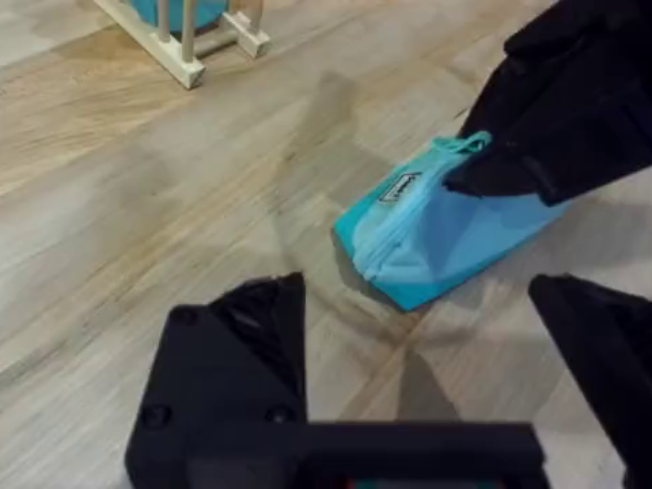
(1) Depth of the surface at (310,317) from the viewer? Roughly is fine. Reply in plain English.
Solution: Depth: 30 centimeters.
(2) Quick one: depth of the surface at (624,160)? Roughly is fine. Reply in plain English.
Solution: Looks like 20 centimeters.
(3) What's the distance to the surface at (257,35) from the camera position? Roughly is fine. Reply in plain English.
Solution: Roughly 39 centimeters from the viewpoint.
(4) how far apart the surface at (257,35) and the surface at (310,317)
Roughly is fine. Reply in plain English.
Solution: roughly 23 centimeters
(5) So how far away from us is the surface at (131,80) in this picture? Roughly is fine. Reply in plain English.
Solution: 35 centimeters from the camera.
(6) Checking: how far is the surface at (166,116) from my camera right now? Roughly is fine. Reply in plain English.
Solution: Approximately 35 centimeters.
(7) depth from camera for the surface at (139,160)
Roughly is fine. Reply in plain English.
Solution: 32 centimeters, roughly.
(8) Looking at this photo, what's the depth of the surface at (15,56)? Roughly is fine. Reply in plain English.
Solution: It's about 33 centimeters away.
